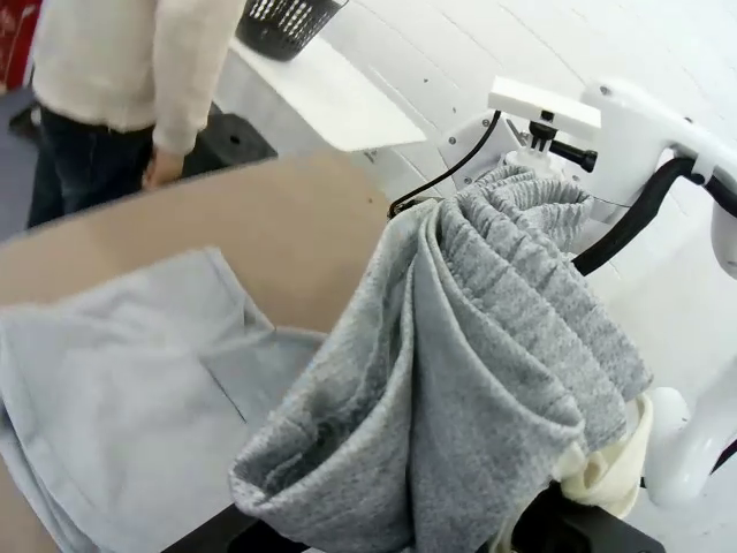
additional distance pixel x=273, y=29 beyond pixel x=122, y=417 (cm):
56
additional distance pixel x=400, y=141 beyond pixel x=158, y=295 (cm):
69
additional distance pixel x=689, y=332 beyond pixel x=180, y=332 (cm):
106
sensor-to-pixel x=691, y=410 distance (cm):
53
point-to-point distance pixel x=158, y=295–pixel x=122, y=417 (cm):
13
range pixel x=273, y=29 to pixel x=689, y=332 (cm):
192
